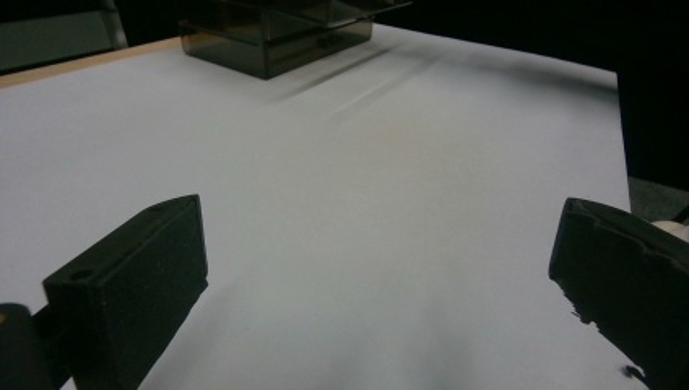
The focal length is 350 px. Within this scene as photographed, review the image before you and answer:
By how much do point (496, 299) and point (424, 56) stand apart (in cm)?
39.0

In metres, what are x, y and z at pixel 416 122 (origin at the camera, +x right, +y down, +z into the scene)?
(0.065, -0.065, 0.317)

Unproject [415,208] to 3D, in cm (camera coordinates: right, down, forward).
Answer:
(4.4, 0.8, 22.2)

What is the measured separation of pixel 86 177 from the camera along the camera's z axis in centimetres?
22.6

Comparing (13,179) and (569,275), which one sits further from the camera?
(13,179)

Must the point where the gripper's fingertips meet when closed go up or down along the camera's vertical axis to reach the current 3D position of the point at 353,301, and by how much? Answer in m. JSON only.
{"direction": "down", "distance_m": 0.042}

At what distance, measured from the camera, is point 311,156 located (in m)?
0.262

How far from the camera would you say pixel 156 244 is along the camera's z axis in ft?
0.245

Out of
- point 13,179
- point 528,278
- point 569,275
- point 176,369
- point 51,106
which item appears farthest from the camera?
point 51,106

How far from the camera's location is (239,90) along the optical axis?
35.1 cm

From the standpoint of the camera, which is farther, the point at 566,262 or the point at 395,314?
the point at 395,314

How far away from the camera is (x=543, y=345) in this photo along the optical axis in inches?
6.03

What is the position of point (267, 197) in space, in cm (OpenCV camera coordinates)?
(-4.9, 0.1, 22.2)

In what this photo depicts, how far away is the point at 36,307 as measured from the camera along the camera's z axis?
14.9 cm

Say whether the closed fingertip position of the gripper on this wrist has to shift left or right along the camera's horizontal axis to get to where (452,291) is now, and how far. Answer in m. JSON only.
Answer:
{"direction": "right", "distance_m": 0.043}

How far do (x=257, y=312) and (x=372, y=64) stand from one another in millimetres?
361

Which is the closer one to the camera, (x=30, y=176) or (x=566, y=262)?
(x=566, y=262)

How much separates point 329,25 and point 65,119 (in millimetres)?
231

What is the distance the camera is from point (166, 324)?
0.078 metres

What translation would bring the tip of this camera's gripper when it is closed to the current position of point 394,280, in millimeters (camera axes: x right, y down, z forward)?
(15, 35, 63)

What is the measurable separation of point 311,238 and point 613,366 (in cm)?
14.9

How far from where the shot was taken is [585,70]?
1.521ft

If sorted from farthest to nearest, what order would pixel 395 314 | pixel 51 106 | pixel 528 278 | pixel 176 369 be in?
pixel 51 106 > pixel 528 278 > pixel 395 314 > pixel 176 369

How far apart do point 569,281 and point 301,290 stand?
11.6 centimetres

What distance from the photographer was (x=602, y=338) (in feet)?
0.516

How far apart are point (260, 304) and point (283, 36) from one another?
0.298 m

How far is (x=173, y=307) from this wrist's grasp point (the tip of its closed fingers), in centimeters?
6.2
